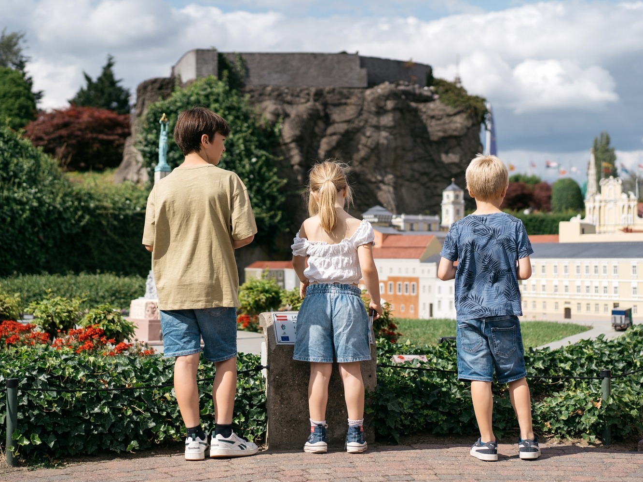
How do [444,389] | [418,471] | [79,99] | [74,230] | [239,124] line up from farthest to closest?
[79,99] → [239,124] → [74,230] → [444,389] → [418,471]

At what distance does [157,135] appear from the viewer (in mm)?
24891

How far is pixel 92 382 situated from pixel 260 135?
2248 centimetres

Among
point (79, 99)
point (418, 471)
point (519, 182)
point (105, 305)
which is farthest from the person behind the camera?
point (519, 182)

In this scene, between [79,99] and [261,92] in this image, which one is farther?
[79,99]

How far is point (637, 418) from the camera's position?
4.82 metres

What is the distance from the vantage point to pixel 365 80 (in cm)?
2975

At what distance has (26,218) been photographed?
59.1ft

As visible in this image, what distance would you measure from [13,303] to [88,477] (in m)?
7.45

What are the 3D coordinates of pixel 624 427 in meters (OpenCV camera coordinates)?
(2.13, 1.31, 4.69)

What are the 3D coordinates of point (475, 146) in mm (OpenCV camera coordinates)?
(7126, -4354, 30846)

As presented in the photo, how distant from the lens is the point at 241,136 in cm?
2520

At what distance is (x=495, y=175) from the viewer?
4.01 meters

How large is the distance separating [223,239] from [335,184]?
78cm

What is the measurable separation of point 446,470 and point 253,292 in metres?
9.26

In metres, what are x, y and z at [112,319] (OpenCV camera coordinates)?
(-2.59, 0.97, 8.26)

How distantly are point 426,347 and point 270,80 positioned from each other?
2416 cm

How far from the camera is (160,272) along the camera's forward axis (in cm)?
385

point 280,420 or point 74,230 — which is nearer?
point 280,420

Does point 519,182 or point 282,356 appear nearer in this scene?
point 282,356

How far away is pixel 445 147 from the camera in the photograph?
30342mm

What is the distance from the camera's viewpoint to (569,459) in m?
4.12

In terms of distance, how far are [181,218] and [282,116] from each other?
950 inches
